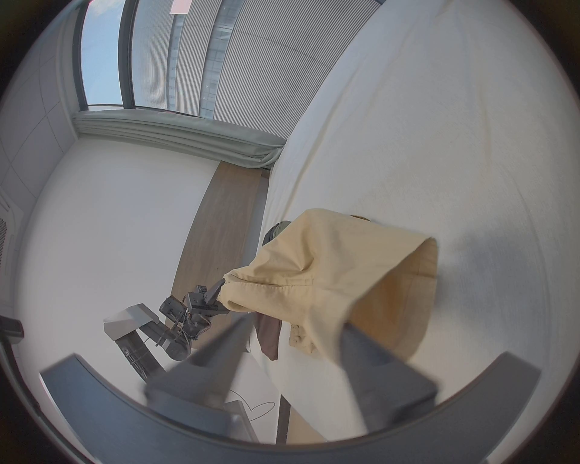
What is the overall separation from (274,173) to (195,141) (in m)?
0.721

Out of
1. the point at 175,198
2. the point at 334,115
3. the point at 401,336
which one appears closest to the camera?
the point at 401,336

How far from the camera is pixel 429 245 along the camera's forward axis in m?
0.138

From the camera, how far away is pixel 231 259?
0.984 m

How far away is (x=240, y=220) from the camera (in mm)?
1104

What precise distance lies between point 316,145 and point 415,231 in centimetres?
49.4

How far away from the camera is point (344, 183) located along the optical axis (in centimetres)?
33.2

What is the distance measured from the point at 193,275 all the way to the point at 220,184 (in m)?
0.711

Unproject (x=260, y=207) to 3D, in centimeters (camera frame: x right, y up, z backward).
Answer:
(-22.4, 19.5, -120.5)

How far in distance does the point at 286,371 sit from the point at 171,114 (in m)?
1.710

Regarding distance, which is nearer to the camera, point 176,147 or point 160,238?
point 160,238

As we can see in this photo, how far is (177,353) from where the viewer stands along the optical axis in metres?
0.285

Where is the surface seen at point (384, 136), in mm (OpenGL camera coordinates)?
(179, 181, -238)

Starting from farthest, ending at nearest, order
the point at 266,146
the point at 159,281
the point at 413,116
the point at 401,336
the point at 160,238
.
the point at 266,146 > the point at 160,238 > the point at 159,281 > the point at 413,116 > the point at 401,336

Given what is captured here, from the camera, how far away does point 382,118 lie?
0.244 meters

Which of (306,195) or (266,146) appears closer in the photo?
(306,195)

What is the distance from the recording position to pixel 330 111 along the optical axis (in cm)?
48.9

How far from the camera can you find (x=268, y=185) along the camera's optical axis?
1313 millimetres

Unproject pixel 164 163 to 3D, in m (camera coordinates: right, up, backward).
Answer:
(-1.106, 0.605, -1.081)

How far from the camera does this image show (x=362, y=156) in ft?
0.961

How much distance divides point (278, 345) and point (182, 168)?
1450 millimetres

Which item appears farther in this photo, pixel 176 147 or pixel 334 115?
pixel 176 147

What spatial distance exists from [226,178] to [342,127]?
1.059 meters
